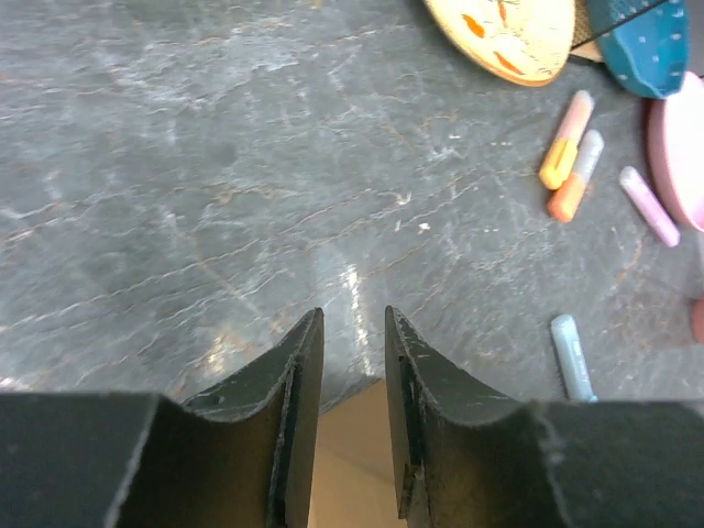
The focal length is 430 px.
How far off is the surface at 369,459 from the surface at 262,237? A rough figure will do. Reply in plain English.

The Euclidean distance from the surface at 262,237 to the surface at 369,459 measures 14 centimetres.

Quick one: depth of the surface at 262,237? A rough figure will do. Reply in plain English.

The range from the camera to the surface at 262,237 is 22 centimetres.

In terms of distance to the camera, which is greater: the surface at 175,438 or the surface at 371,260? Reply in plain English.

Between the surface at 175,438 and the surface at 371,260, the more distant from the lens is the surface at 371,260.

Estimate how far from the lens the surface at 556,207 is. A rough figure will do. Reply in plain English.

Measured from the camera, the surface at 556,207 is 36 centimetres away.

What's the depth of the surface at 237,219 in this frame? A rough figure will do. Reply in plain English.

Along the camera's viewing axis, the surface at 237,219 is 22 centimetres out.

